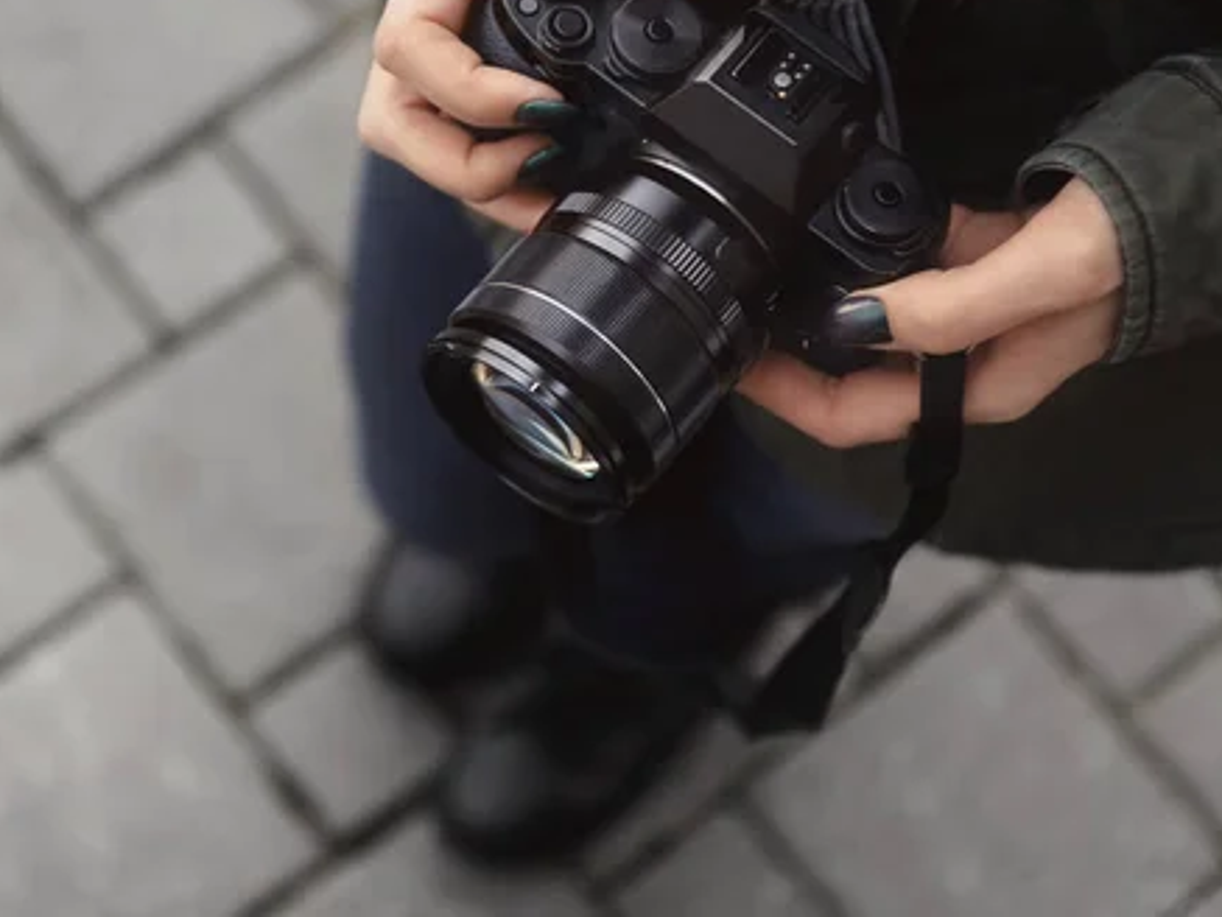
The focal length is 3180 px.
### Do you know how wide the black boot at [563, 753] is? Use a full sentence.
The width of the black boot at [563, 753] is 0.09 m.

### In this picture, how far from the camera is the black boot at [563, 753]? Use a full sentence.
The black boot at [563, 753] has a depth from the camera of 1.78 m.

